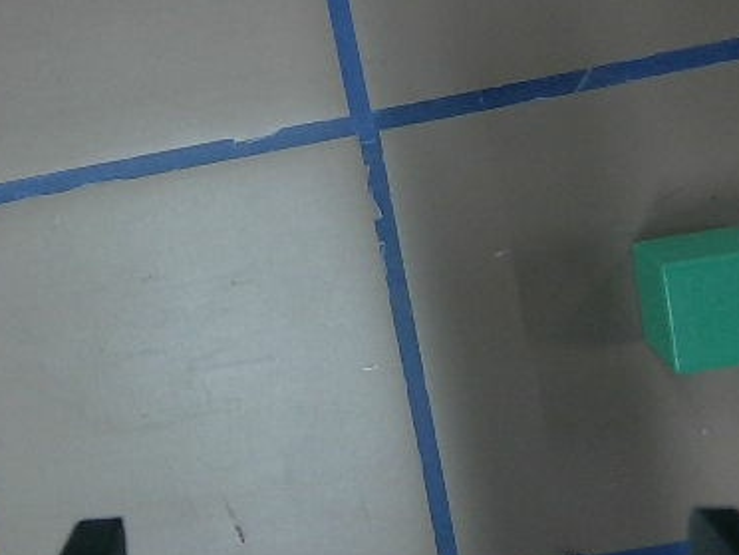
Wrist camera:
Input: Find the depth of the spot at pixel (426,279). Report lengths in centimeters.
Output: 44.7 centimeters
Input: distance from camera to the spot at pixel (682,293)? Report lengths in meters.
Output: 0.398 meters
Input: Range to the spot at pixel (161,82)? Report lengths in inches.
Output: 16.8 inches
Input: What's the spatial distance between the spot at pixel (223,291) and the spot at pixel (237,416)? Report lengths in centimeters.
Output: 6.5 centimeters
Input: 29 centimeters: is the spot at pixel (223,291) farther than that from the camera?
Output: Yes
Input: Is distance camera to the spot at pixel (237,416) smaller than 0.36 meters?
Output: No
